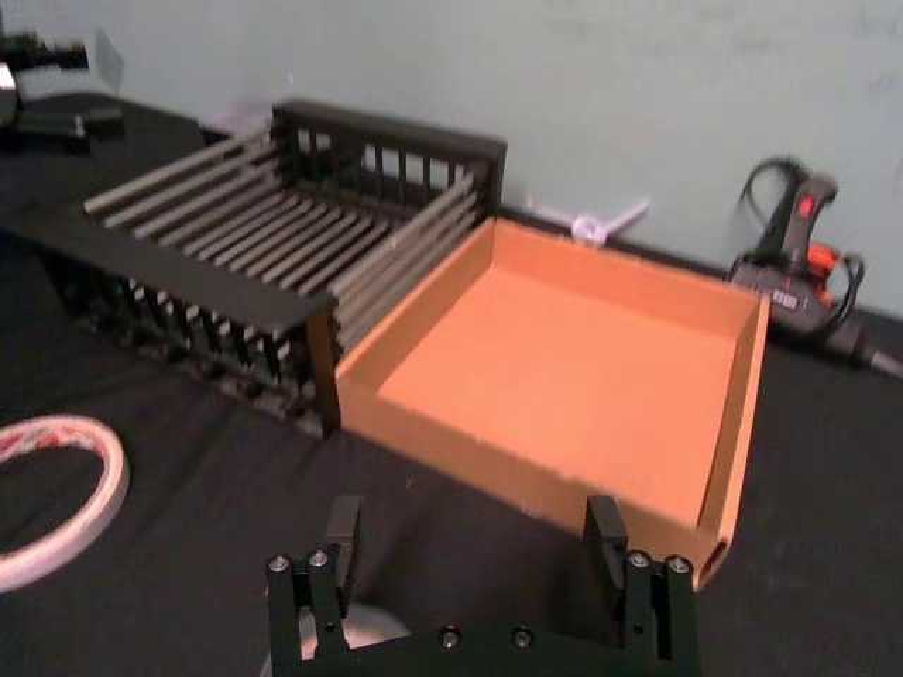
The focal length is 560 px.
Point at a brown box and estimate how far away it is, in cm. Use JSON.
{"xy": [553, 373], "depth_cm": 35.2}
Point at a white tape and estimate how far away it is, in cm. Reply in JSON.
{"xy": [30, 563], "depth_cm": 23.9}
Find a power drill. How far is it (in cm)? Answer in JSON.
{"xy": [788, 268], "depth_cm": 36.6}
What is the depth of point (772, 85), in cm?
37.0
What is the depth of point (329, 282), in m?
0.415
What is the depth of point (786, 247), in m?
0.368
